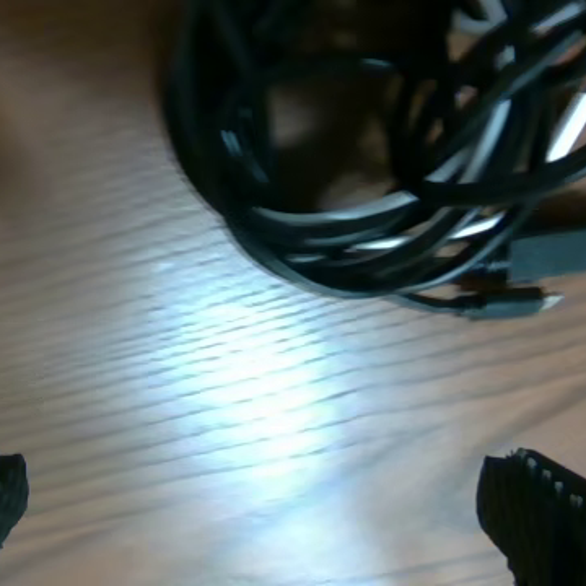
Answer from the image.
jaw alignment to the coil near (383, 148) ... right by 3.5cm; up by 4.4cm
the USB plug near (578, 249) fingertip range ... 11.7cm
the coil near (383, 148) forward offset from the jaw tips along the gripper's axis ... 7.5cm
